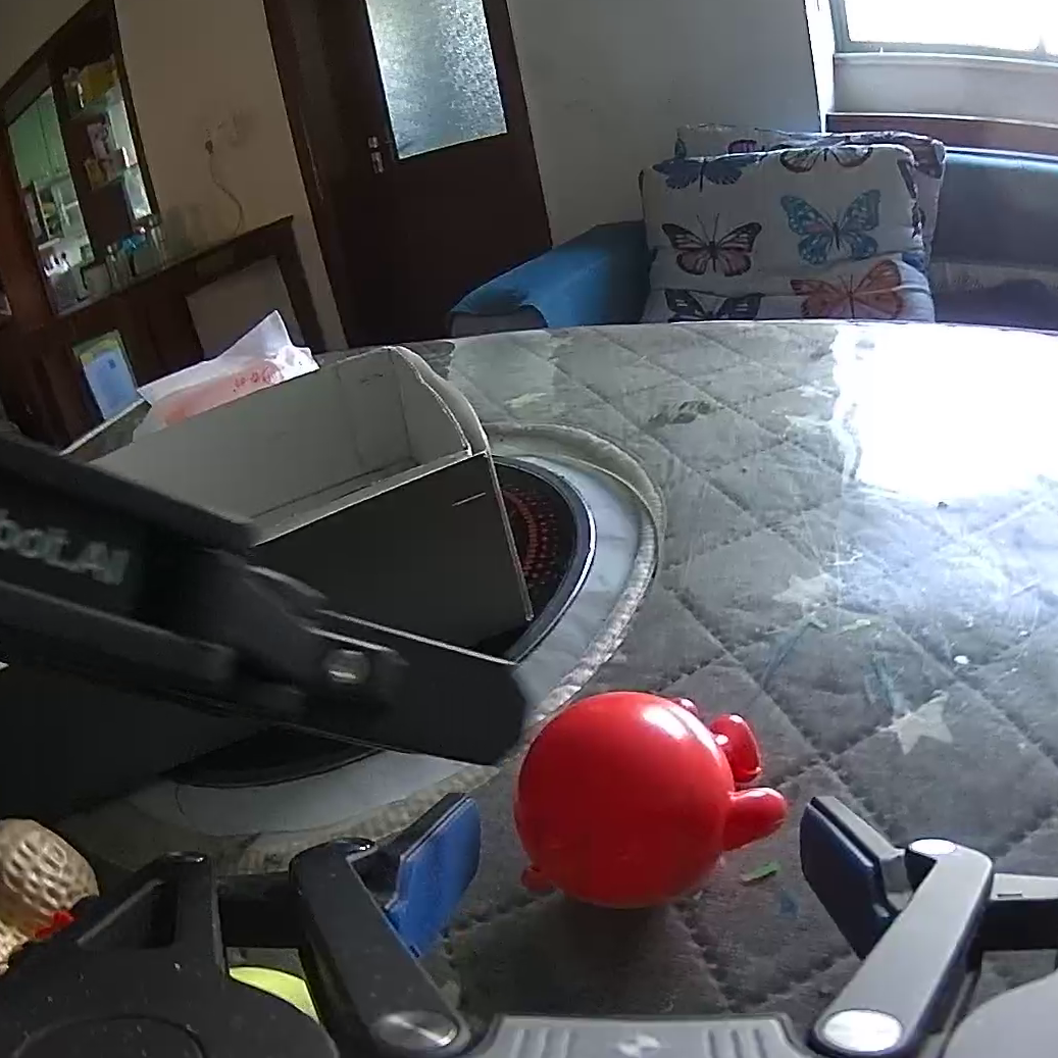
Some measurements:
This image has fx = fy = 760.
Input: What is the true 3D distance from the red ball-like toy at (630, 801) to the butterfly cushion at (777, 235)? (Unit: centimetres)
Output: 154.8
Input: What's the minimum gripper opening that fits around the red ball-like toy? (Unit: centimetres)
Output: 5.1
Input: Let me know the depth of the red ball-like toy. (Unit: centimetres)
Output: 13.5
